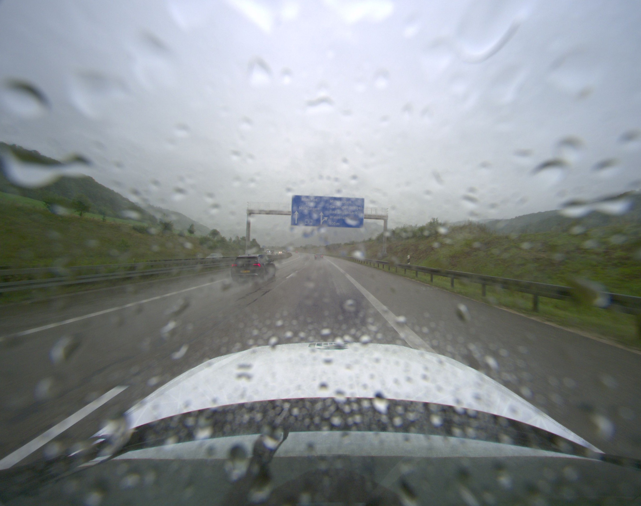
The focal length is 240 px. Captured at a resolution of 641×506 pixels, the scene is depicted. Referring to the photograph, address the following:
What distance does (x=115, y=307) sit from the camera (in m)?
7.18

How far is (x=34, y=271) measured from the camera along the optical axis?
29.3 feet

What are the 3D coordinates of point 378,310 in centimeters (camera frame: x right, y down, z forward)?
(140, 151, 624)

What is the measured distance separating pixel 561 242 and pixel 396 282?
8091mm

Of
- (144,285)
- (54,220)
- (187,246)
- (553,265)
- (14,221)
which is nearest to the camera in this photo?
(553,265)

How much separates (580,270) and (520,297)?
234cm

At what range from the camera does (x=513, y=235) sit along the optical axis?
1575cm

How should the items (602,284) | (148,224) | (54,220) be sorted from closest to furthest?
(602,284) < (54,220) < (148,224)

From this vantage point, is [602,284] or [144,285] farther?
[144,285]

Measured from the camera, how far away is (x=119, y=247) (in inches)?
1661

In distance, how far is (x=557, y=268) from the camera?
9755mm

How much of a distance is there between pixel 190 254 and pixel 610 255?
6980 cm

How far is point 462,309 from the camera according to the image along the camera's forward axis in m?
6.00

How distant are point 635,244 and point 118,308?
1714cm

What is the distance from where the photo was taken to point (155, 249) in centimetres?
5017

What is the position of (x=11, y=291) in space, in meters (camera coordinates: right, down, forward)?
(-10.56, 1.32, 8.09)

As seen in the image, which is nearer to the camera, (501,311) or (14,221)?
(501,311)

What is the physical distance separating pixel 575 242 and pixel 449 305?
9005 mm

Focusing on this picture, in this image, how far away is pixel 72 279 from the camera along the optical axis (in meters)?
10.0

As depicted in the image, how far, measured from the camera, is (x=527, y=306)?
645 cm

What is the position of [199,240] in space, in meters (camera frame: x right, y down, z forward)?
(-40.87, -3.62, 78.32)

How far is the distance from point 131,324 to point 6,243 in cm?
3839

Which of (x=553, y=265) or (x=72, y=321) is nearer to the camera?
(x=72, y=321)
